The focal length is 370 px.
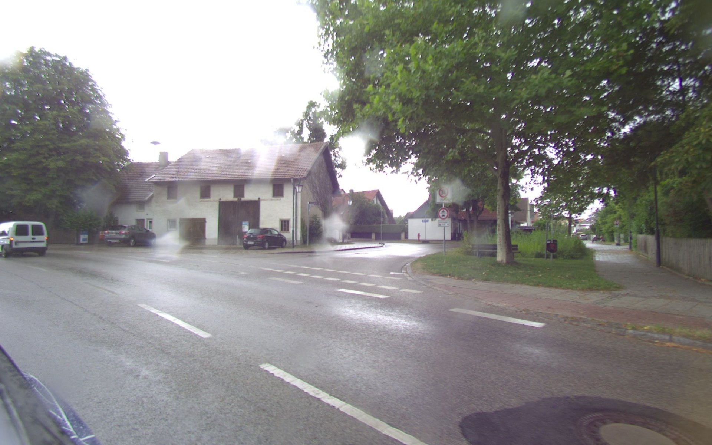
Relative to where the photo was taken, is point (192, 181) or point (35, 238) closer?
point (35, 238)

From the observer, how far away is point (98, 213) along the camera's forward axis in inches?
1294

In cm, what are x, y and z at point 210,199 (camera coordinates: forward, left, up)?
(3048, 1153, 175)

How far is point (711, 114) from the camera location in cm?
642

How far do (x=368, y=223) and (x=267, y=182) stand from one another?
2788cm

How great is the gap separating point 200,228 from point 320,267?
20.7 metres

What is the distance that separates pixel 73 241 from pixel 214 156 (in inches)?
516

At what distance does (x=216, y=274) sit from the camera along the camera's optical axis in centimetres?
1153

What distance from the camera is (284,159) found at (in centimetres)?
3197

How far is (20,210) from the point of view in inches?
1119

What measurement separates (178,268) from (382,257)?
957cm

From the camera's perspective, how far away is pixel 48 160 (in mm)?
27725

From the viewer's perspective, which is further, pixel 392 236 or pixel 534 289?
pixel 392 236

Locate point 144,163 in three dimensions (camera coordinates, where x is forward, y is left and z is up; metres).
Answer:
(41.90, 23.33, 6.32)

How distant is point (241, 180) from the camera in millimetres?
29056

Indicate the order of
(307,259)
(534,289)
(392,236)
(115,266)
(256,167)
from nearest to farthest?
(534,289), (115,266), (307,259), (256,167), (392,236)

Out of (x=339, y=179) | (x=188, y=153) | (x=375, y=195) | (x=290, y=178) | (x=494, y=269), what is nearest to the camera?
(x=494, y=269)

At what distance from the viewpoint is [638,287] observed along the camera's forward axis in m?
8.34

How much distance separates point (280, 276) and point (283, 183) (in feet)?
61.8

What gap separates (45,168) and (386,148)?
26.7 metres

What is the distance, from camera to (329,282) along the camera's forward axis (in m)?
9.76

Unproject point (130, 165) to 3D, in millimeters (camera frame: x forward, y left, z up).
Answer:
(32549, 19338, 4764)

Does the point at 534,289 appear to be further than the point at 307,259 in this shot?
No
